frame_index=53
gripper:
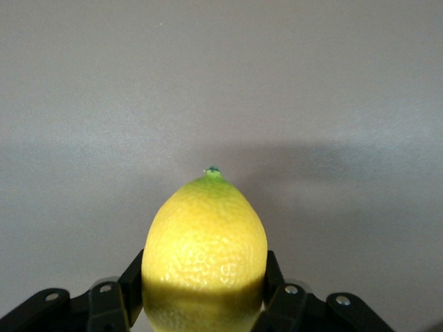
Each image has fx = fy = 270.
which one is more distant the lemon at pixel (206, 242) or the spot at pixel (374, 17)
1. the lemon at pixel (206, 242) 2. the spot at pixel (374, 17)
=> 2
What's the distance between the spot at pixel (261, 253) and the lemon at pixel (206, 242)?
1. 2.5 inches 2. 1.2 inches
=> 2
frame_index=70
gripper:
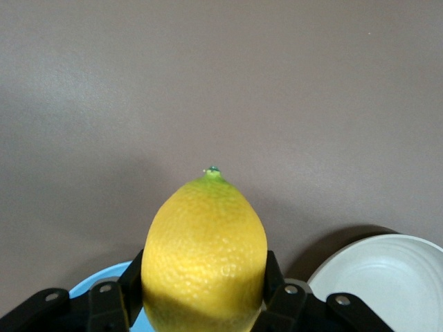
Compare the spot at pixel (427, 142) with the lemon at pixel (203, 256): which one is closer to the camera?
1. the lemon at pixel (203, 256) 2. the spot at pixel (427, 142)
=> 1
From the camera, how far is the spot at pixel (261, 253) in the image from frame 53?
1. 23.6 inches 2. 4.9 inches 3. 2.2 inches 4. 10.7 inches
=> 2
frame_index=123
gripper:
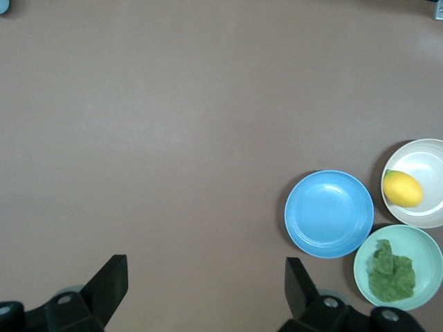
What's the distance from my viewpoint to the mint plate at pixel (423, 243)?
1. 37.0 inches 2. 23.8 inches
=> 2
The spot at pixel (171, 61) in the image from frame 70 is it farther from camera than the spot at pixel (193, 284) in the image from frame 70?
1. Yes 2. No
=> 1
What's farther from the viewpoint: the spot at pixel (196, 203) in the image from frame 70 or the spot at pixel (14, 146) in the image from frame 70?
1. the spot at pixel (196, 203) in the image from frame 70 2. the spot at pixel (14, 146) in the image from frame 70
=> 2
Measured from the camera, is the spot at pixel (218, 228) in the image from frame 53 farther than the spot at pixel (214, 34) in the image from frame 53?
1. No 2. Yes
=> 1
